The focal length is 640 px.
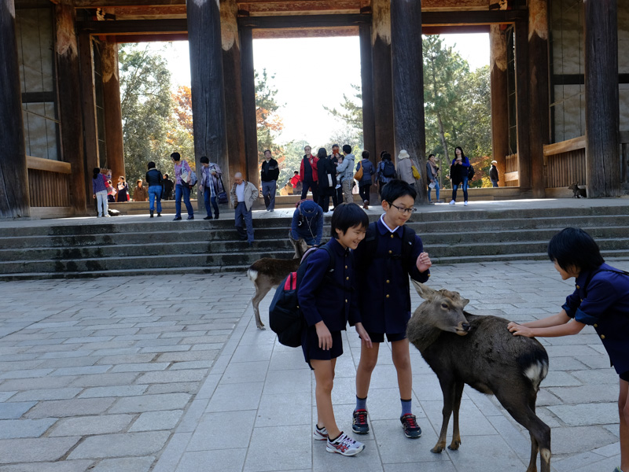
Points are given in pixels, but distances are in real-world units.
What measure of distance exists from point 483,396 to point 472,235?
7.36 m

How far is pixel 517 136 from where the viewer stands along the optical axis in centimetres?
1936

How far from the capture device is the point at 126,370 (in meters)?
5.07

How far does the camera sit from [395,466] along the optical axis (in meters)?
3.10

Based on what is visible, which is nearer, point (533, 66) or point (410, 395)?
point (410, 395)

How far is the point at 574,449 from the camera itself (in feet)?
10.4

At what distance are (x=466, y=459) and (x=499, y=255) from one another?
8.02m

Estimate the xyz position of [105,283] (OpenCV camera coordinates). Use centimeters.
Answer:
(-321, 74, 1000)

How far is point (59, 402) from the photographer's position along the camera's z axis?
437cm

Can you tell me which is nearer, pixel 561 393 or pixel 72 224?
pixel 561 393

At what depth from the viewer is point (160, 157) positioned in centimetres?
3378

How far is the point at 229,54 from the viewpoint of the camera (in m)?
18.5

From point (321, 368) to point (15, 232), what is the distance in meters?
10.1

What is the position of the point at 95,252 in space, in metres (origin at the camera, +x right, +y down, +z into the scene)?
(-3.83, 0.30, 11.40)

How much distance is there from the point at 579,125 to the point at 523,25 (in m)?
3.50

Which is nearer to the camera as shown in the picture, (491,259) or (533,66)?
(491,259)

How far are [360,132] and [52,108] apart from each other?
39.0 m

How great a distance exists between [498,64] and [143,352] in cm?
1827

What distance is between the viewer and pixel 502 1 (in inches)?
794

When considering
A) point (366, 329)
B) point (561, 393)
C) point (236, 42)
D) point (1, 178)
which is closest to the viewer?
point (366, 329)

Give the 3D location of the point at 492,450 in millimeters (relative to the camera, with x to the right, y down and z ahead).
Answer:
(917, 1102, 3226)

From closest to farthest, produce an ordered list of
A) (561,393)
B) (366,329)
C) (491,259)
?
1. (366,329)
2. (561,393)
3. (491,259)

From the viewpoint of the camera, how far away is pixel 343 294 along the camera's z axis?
3.28m
